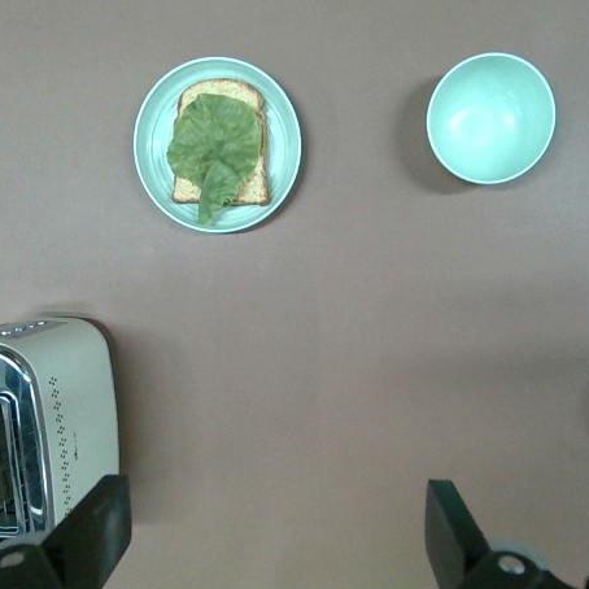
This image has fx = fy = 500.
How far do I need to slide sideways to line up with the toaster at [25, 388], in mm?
left: 265 mm
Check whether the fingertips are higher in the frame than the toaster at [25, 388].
no
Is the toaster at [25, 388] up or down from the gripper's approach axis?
down
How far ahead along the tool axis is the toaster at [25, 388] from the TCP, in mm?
316 mm
